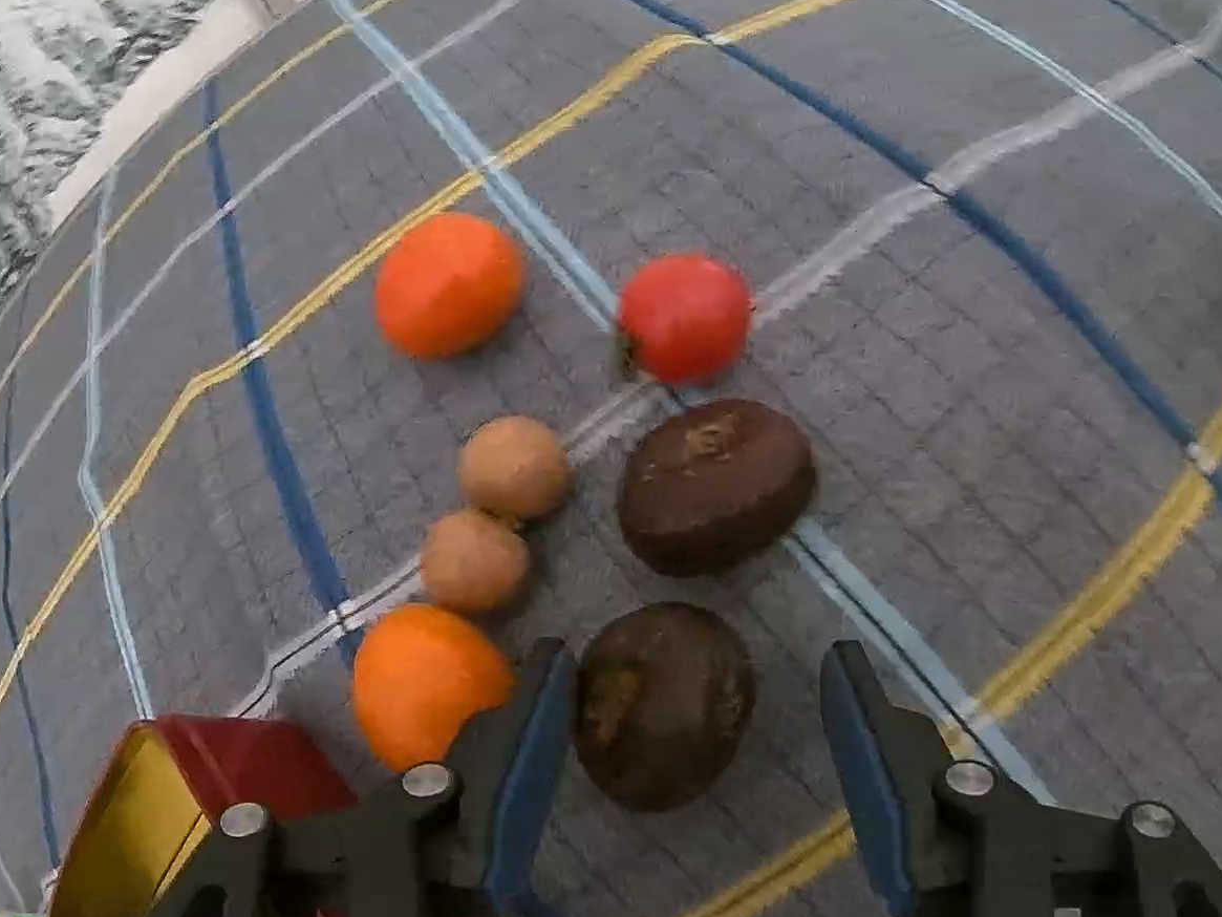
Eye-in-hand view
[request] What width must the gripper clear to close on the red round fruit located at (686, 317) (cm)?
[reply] 3.1 centimetres
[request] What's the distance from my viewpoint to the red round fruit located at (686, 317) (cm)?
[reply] 13.6 centimetres
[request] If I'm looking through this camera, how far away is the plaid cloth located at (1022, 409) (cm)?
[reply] 14.3 centimetres
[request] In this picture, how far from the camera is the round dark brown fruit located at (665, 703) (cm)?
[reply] 10.7 centimetres
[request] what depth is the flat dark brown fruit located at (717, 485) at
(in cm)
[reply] 12.0 centimetres
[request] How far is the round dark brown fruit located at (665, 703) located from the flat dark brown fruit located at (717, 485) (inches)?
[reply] 1.6 inches
